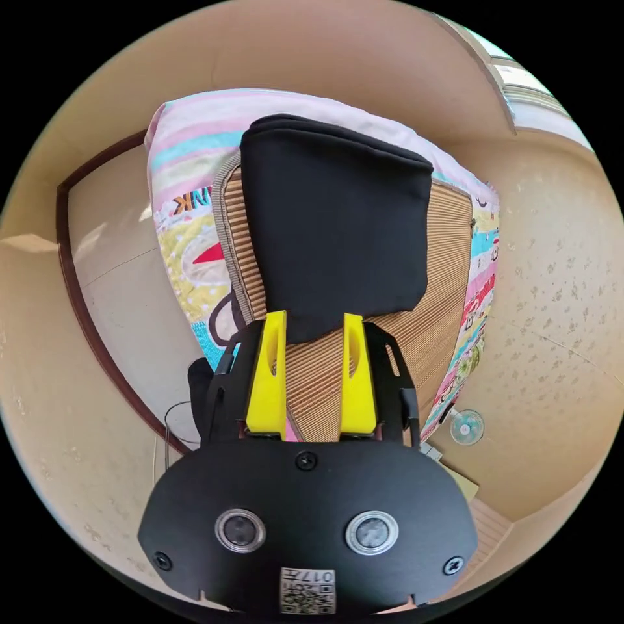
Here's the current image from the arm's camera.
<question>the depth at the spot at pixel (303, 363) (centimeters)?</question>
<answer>It's roughly 32.9 cm from the lens.</answer>
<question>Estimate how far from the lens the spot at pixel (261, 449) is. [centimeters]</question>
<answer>The camera is 4.8 cm from the spot at pixel (261, 449).</answer>
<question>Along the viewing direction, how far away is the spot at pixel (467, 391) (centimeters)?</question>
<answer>I'd estimate 151.1 cm.</answer>
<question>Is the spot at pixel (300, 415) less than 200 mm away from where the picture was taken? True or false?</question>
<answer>false</answer>
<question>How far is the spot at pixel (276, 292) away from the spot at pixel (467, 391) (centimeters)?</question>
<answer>Close to 229.0 cm.</answer>
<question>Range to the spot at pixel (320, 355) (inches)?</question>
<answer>Roughly 13.5 in from the viewpoint.</answer>
